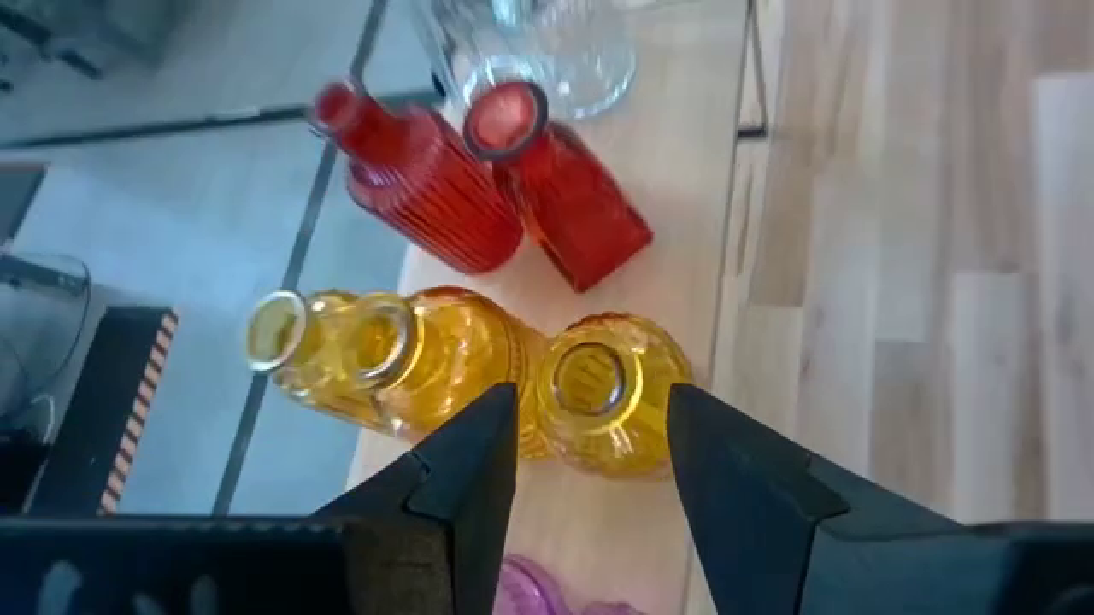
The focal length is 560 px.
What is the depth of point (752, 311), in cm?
40.6
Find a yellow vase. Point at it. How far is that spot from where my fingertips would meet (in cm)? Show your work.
Where the fingertips would meet: at (601, 409), depth ~ 11.0 cm
Yellow vase: at (612, 364), depth ~ 18.3 cm
Ahead = object depth - fingertip depth = 18.3 - 11.0 = 7.3 cm
Right of the fingertips ~ 1.0 cm
Down from the fingertips ~ -0.2 cm
Distance = sqrt(ahead**2 + right**2 + down**2) = sqrt(7.3**2 + 1.0**2 + (-0.2)**2) = 7.4 cm
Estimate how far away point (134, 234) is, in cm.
247.0
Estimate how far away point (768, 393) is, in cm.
38.5
